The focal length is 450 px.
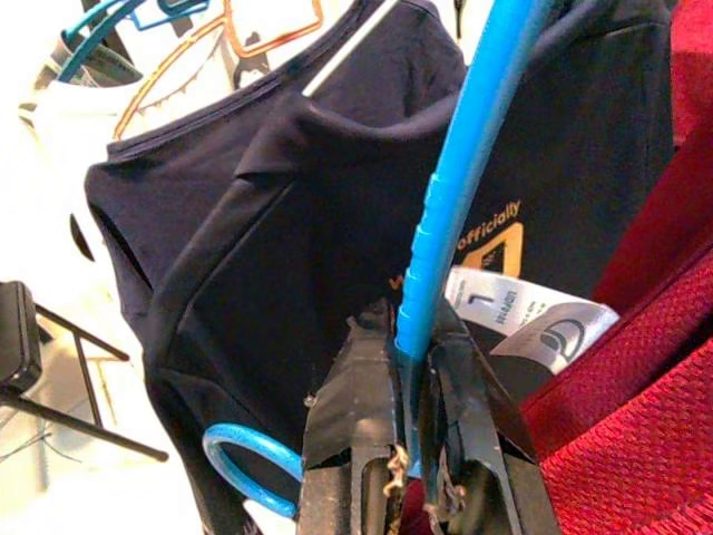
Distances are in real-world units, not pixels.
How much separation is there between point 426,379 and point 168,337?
172 mm

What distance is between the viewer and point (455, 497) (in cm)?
6.4

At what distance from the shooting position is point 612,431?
0.091 meters

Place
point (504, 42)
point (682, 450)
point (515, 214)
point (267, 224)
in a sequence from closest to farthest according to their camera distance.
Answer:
point (504, 42)
point (682, 450)
point (267, 224)
point (515, 214)

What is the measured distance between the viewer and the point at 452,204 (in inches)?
2.63

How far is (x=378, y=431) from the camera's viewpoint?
63 mm

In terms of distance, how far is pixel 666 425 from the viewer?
85 millimetres

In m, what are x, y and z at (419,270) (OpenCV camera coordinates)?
(0.010, 0.001, 0.074)

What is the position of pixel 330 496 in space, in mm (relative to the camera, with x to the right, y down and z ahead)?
(-4, 31, 59)

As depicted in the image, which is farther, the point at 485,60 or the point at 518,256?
the point at 518,256

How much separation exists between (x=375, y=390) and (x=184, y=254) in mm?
162

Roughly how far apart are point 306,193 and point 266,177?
0.064 feet

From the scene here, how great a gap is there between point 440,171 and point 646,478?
0.074 metres

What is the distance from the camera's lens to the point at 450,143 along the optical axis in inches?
2.55

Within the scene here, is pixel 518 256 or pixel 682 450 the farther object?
pixel 518 256

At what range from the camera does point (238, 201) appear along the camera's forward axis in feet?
0.650

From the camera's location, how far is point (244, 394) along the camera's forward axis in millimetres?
241
